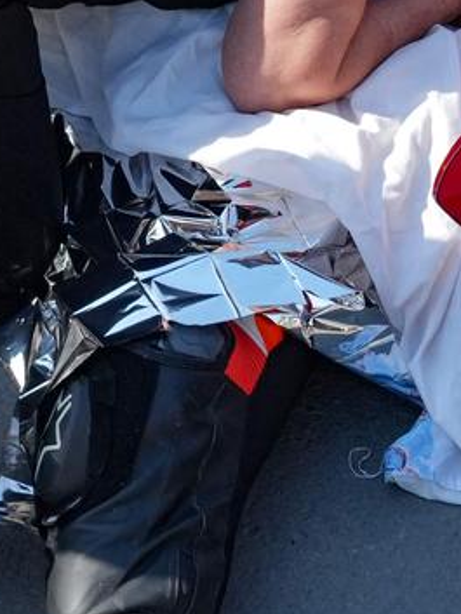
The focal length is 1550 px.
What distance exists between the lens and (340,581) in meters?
2.36

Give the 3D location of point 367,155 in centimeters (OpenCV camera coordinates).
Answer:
(22, -24, 247)

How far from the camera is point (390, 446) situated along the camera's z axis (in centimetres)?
251

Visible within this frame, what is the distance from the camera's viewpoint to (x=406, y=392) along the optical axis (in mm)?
2521

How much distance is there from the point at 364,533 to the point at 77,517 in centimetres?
47

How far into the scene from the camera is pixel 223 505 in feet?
7.50

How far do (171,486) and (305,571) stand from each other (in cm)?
28

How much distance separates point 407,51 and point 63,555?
3.32ft

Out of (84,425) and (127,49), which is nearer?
(84,425)

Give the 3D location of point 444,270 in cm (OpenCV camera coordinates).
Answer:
(34, -6, 251)

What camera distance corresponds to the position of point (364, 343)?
2.51 m

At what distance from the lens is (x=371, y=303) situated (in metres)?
2.53

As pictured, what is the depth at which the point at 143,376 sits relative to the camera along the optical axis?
2330 mm

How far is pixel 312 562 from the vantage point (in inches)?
94.2

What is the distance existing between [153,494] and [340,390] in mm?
500

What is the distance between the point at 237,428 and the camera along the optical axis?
2.35 m

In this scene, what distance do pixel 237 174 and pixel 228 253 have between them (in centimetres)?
13

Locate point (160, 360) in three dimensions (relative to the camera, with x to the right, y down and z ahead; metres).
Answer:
(-0.11, 0.08, 2.34)

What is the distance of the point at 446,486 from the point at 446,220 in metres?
0.42
